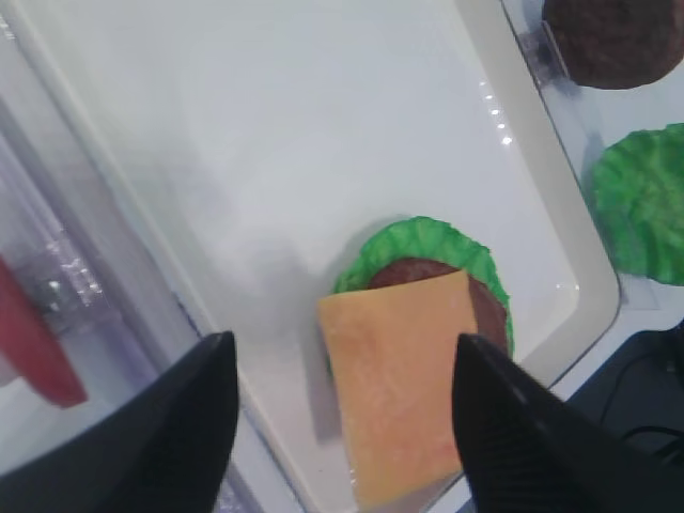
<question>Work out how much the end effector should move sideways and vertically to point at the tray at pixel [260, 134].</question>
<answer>Roughly 41 mm left and 20 mm up.</answer>
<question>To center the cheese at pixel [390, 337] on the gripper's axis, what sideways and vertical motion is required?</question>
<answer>You'd move 21 mm right and 58 mm down.</answer>
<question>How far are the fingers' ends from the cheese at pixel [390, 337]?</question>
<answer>Approximately 115 mm.</answer>
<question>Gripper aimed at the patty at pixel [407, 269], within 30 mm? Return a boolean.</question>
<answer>false</answer>
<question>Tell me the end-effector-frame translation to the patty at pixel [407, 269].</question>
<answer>Move 31 mm right, 37 mm down and 124 mm forward.</answer>
